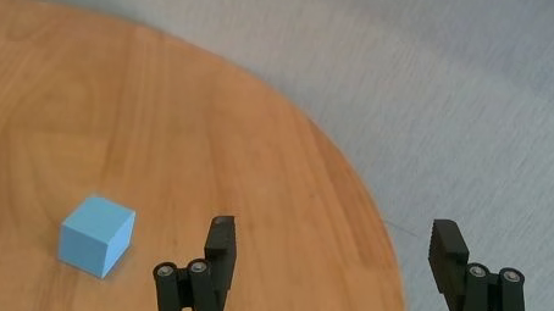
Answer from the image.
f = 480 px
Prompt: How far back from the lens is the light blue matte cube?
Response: Approx. 26.8 cm

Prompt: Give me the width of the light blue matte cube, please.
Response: Approx. 4.1 cm

